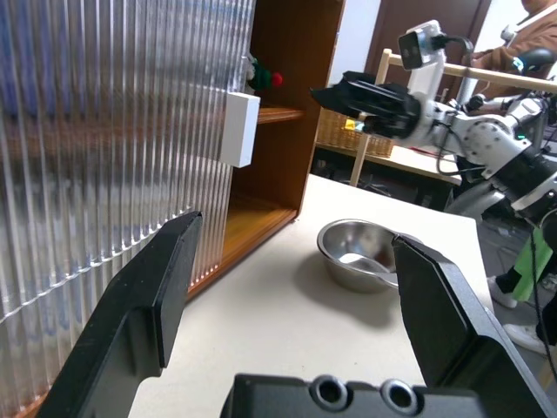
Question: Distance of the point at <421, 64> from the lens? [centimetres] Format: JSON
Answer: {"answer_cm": 37.5}

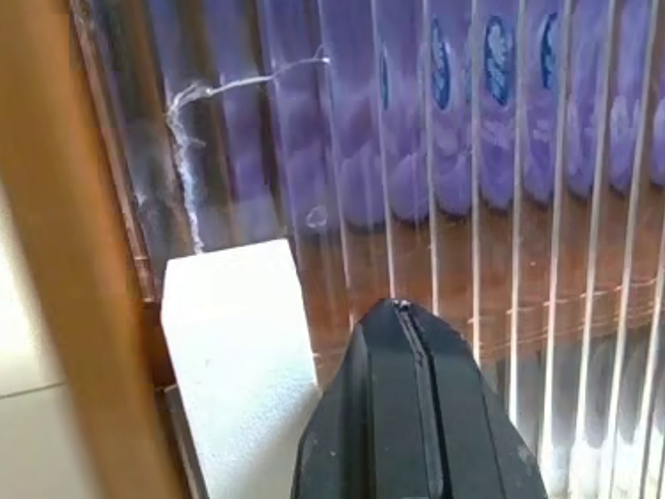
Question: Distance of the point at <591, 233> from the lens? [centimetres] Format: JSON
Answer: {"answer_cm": 13.0}

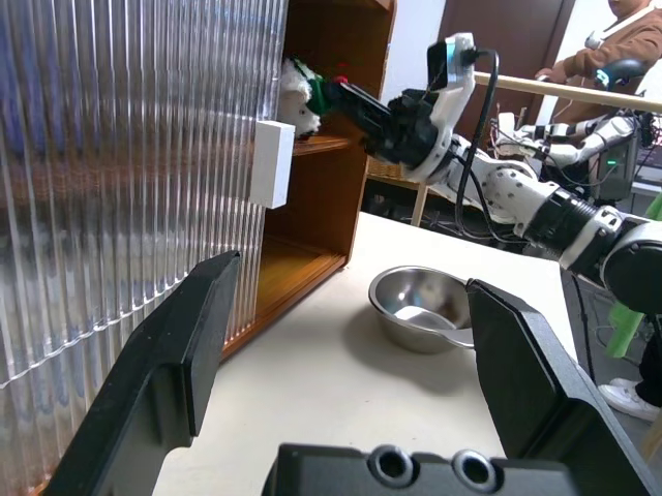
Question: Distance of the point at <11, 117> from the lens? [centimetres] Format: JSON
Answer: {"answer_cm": 14.0}

